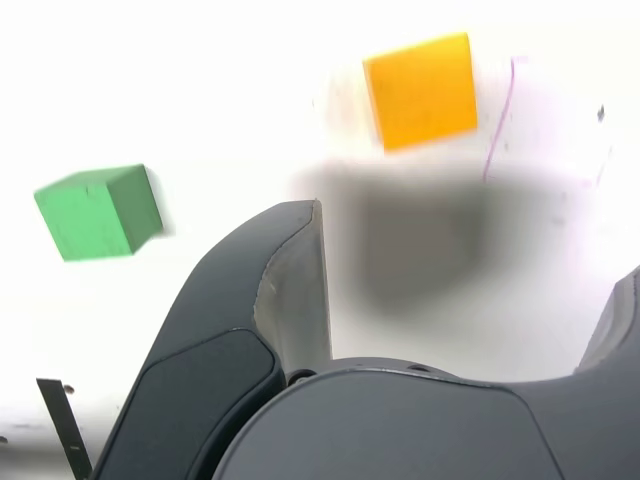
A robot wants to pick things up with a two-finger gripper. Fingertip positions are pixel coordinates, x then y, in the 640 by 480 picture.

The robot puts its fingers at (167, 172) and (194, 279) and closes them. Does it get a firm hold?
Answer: No

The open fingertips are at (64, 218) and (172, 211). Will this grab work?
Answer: Yes

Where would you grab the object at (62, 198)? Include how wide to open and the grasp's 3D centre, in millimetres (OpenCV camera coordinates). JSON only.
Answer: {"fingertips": [[102, 142], [141, 255]], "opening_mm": 68, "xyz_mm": [-110, -22, 220]}

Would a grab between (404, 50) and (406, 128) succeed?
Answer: No

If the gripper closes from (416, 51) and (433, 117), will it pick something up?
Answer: No

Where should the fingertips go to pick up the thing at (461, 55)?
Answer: [[346, 107], [478, 72]]

